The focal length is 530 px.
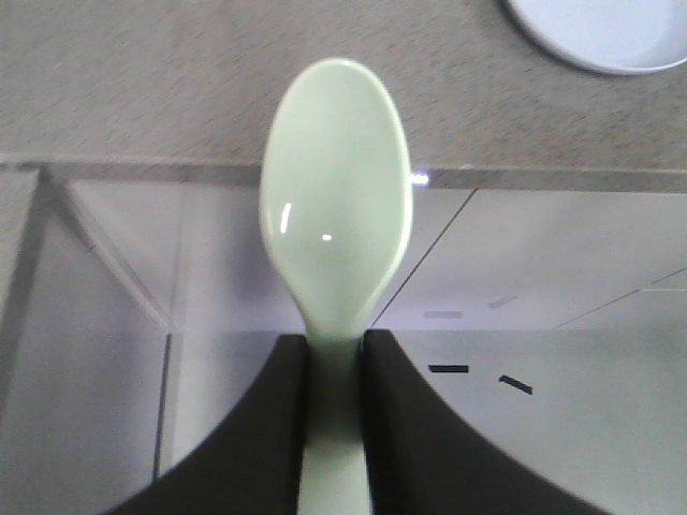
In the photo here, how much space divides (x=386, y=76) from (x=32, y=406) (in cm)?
45.2

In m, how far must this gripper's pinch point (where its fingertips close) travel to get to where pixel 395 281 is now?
0.683

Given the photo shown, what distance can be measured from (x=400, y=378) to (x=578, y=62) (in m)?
0.493

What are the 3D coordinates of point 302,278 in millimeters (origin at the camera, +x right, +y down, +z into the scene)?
(-7, 10, 119)

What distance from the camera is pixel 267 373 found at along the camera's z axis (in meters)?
0.096

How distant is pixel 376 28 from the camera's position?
19.75 inches

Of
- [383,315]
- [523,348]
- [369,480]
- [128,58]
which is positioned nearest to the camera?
[369,480]

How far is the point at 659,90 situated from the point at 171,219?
0.474m

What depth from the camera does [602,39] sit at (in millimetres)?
513

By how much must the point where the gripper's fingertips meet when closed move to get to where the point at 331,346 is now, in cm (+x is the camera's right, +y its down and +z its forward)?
(-0.1, -0.5, -0.4)

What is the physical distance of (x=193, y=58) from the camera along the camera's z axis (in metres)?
0.473

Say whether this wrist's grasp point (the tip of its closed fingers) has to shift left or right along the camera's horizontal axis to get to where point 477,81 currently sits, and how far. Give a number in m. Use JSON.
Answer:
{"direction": "right", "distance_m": 0.131}

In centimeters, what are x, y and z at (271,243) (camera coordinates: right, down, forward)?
(-1.4, 0.2, 12.1)

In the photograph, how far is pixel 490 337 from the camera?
1.123 metres

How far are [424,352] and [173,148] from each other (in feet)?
2.710

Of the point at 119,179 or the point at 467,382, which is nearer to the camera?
the point at 119,179

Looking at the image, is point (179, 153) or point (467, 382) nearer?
point (179, 153)

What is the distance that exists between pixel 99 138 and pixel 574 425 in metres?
1.082

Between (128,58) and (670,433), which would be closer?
(128,58)

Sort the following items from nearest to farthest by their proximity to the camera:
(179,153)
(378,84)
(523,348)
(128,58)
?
(378,84) < (179,153) < (128,58) < (523,348)

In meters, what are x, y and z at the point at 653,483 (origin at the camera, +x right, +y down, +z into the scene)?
(0.656, 0.512, 1.094)

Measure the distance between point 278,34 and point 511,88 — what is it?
219 mm

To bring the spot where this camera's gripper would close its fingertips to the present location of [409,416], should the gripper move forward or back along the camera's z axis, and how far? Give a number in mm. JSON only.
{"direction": "back", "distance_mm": 39}

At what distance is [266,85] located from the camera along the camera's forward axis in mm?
469

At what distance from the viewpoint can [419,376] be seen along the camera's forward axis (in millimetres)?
96

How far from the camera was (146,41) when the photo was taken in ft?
1.561

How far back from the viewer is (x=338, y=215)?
0.124m
